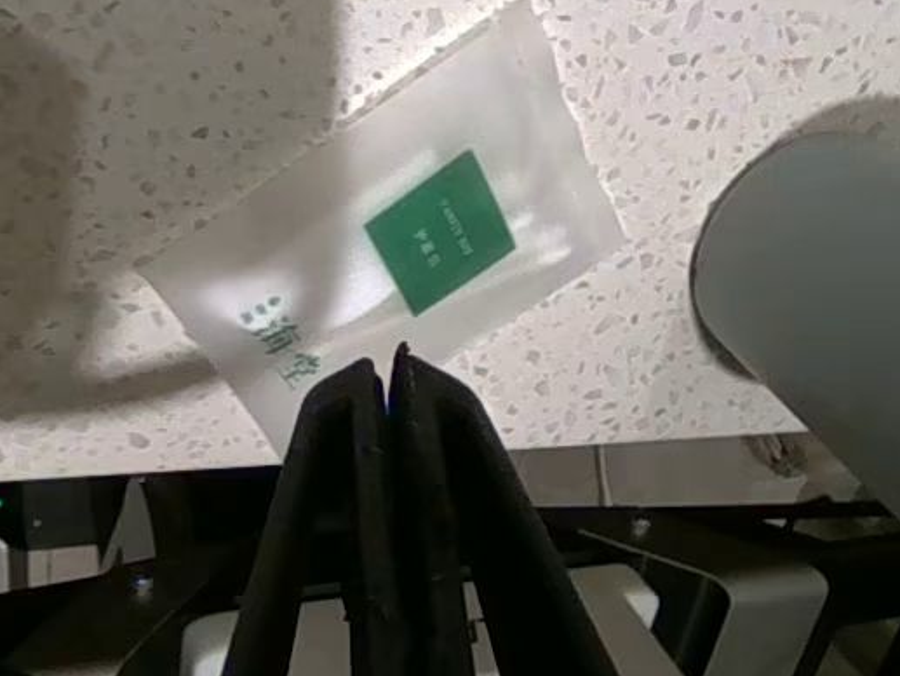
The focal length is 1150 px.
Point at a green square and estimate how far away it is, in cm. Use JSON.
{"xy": [443, 239], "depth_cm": 24.8}
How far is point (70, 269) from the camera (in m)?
0.237
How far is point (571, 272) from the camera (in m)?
0.270
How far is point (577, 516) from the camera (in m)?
0.493
